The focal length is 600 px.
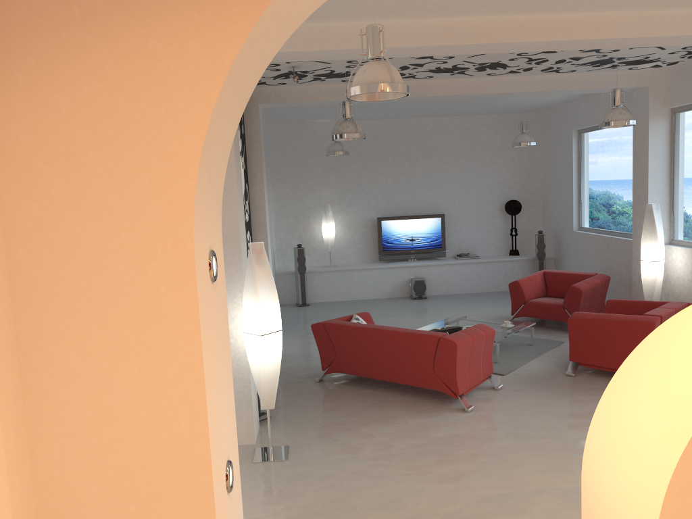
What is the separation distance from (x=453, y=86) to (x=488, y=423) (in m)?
4.37

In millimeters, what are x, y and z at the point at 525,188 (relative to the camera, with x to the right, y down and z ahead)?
(3676, -1447, 12278)

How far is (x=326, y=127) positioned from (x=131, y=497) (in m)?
10.7

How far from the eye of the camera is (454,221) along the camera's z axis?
1228 centimetres

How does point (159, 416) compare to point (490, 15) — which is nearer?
point (159, 416)

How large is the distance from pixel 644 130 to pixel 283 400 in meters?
5.92

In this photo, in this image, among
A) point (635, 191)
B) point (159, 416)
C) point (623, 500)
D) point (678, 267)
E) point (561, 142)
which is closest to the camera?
point (159, 416)

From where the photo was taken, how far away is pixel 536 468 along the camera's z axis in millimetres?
4528

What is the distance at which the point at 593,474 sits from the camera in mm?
2210

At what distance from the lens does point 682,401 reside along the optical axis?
189 centimetres

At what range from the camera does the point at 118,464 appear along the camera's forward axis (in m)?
1.69

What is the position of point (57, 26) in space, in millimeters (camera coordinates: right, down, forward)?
(-746, -604, 1551)

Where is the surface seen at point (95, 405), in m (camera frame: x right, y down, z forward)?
(-0.70, 0.41, 1.67)

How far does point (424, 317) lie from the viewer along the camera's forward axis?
9846 mm

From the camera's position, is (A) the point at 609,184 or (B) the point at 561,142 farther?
(B) the point at 561,142

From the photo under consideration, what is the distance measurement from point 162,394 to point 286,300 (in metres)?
10.0

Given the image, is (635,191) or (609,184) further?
(609,184)

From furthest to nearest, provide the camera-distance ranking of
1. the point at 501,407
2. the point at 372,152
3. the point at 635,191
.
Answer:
the point at 372,152, the point at 635,191, the point at 501,407

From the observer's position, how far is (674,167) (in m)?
7.94

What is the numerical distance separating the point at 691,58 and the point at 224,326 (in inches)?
288

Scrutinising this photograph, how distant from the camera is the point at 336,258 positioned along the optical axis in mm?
12233

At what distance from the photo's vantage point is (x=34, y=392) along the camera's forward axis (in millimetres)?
1657

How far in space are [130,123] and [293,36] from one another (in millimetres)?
3576
